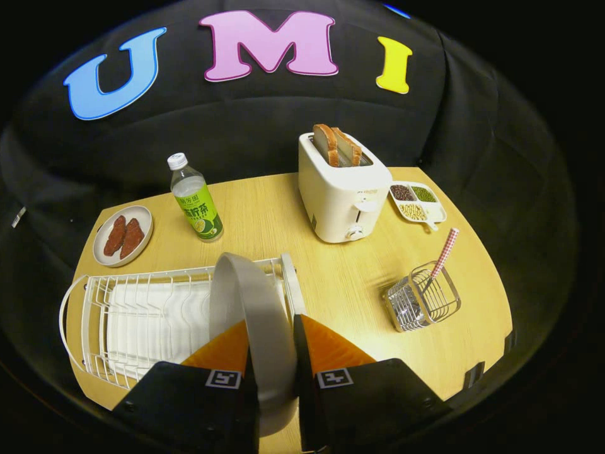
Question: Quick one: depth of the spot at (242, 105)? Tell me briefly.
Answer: Somewhere near 420 mm.

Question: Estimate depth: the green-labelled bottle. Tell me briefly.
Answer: Approximately 304 mm.

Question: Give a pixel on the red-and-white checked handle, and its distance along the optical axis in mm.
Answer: (445, 250), 252 mm

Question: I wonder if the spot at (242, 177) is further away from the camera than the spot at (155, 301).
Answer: Yes.

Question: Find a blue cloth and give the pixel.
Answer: I'd need a view that shows the blue cloth, and this one doesn't.

